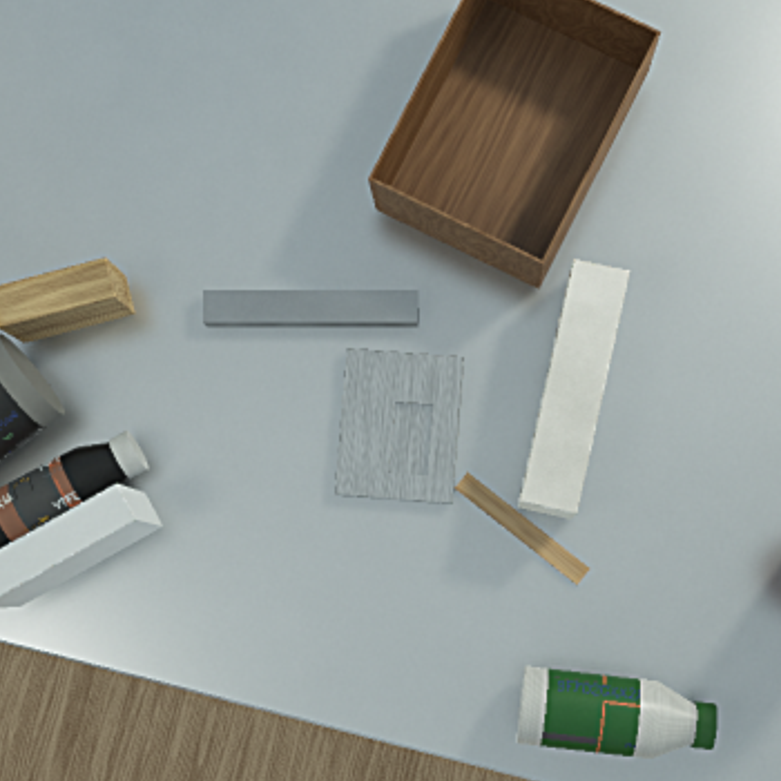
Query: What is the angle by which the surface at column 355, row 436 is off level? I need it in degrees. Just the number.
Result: 0
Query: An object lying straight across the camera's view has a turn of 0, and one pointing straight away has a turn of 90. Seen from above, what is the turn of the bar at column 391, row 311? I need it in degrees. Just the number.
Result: 0
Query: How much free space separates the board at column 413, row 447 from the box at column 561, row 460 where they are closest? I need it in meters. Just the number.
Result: 0.04
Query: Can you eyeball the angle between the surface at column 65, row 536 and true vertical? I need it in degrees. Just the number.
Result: 90
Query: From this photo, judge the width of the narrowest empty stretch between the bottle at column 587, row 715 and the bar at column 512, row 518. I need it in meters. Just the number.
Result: 0.06
